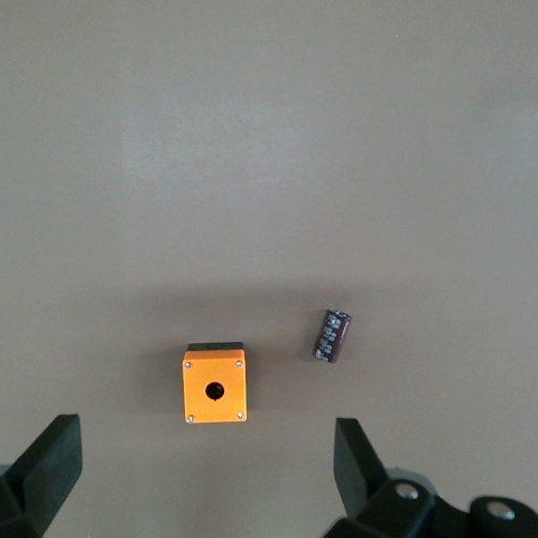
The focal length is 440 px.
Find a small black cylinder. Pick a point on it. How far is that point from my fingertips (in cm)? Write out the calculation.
Where the fingertips would meet: pixel (211, 428), depth ≈ 16.4 cm
Small black cylinder: pixel (332, 337), depth ≈ 53.7 cm
Ahead = object depth - fingertip depth = 53.7 - 16.4 = 37.3 cm
Right of the fingertips ≈ 12.4 cm
Down from the fingertips ≈ 2.3 cm
Straight-line distance = √(ahead² + right² + down²) = √(37.3² + 12.4² + 2.3²) = 39.4 cm
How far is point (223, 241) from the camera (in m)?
0.537
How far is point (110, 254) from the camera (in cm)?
53.6
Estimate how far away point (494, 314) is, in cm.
55.9
